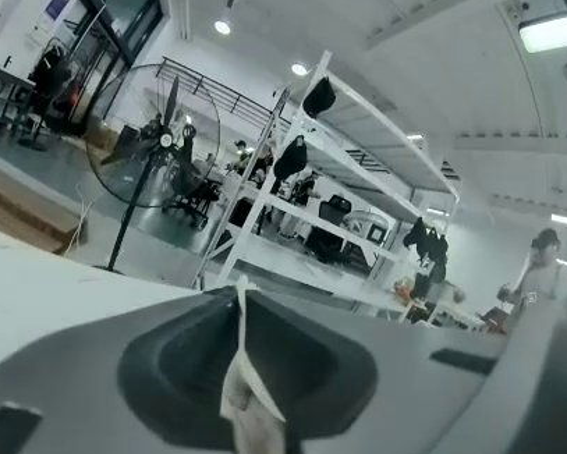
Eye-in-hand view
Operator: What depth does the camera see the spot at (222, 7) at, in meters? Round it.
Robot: 3.5 metres
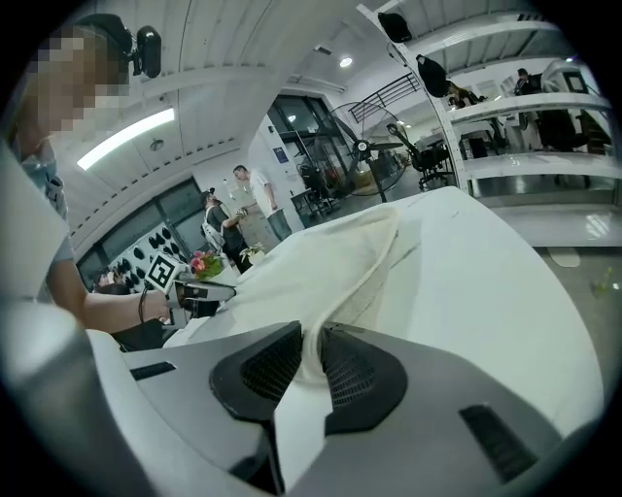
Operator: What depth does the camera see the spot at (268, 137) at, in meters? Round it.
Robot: 3.2 metres
